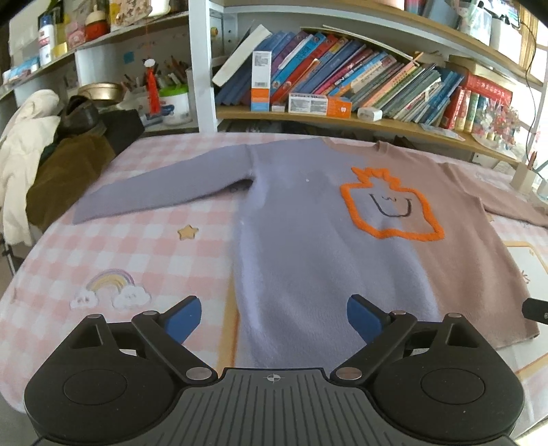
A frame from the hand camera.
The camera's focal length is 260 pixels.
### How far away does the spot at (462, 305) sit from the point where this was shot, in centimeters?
about 20.6 centimeters

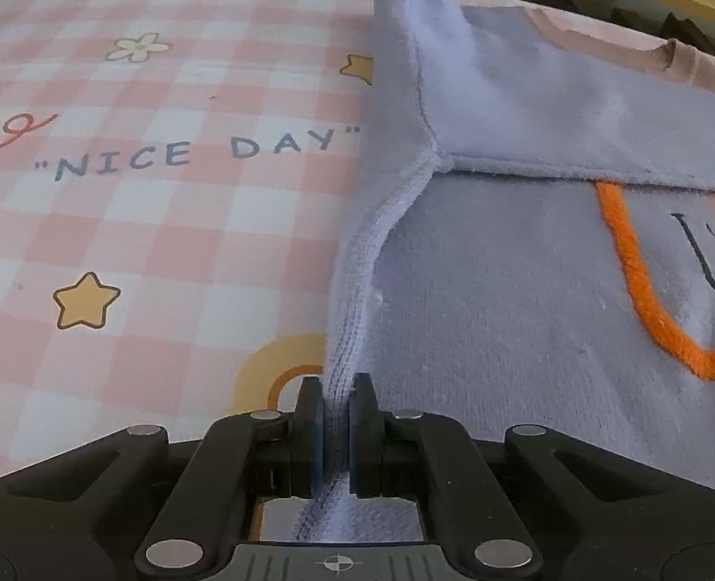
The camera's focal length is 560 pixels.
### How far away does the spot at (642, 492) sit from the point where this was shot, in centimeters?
about 7.4 centimeters

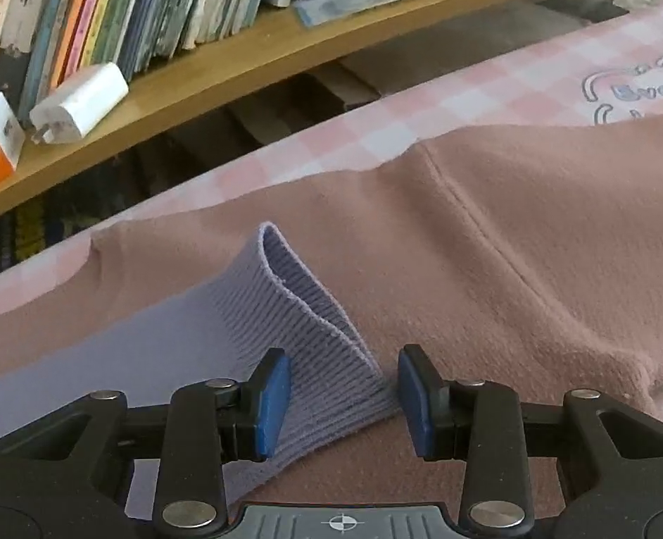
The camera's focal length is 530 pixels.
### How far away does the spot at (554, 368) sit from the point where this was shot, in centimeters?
about 14.3 centimeters

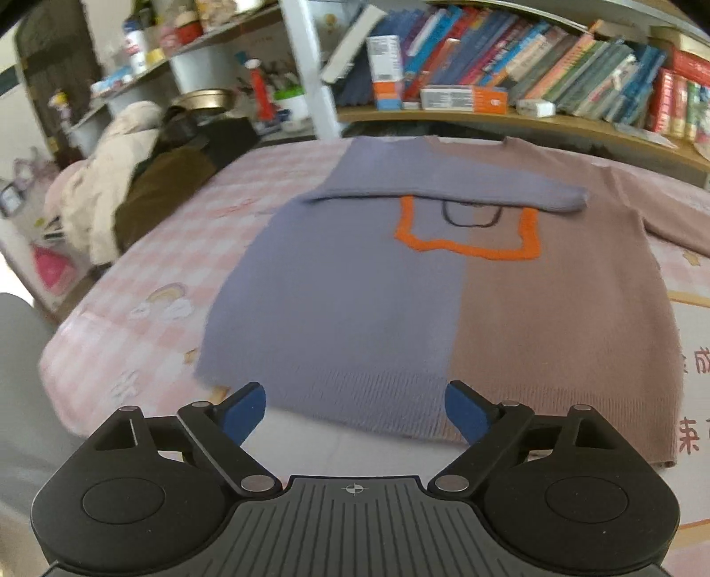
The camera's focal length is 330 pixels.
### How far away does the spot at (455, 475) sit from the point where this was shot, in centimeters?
about 6.2 centimeters

